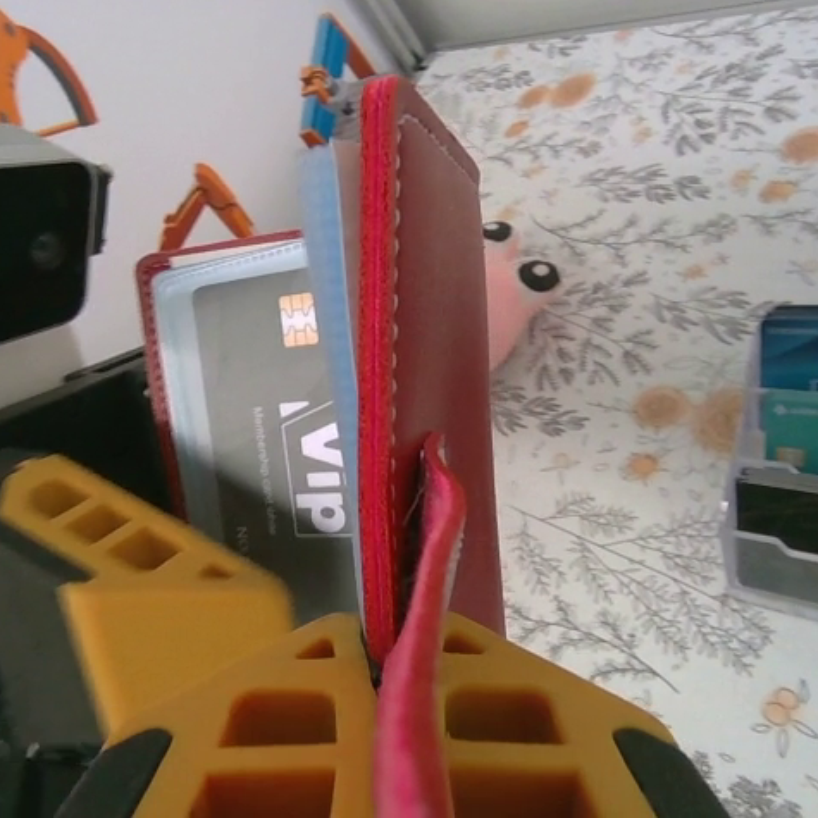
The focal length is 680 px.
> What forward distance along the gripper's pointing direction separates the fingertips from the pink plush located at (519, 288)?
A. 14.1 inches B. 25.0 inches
A
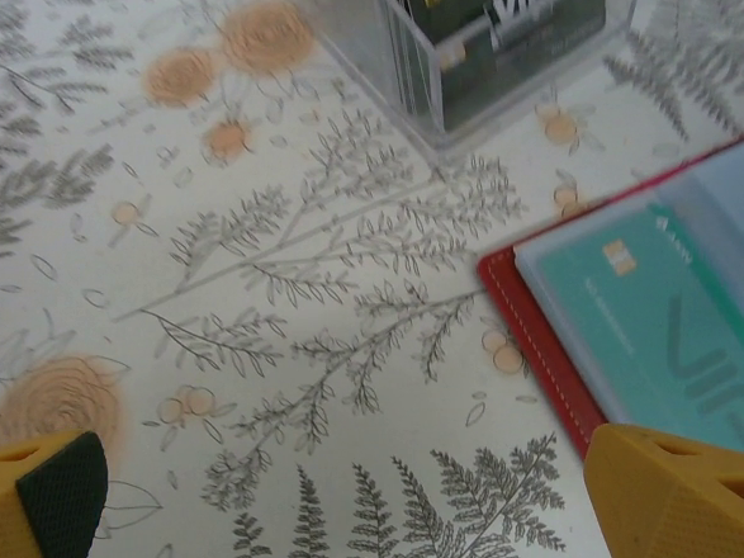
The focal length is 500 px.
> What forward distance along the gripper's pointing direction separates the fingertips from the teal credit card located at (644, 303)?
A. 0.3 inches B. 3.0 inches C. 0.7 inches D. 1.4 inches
B
